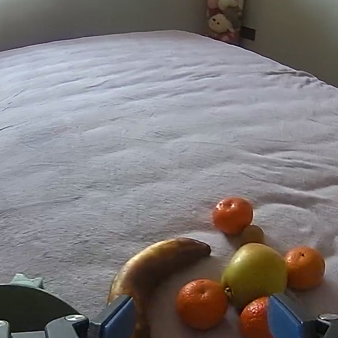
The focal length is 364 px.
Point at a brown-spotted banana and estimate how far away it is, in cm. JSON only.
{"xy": [150, 275], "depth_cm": 34.3}
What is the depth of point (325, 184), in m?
0.537
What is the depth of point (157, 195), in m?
0.482
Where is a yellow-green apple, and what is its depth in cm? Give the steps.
Position in the image: (255, 275)
Opposite edges: (223, 284), (284, 260)
Span in the image = √((284 - 223)² + (284 - 260)²) = 66 px
Physical span ≈ 6.4 cm
Depth = focal length × physical span / span in the image = 364 × 6.4 / 66 = 35.3 cm
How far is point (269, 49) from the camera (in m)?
2.248
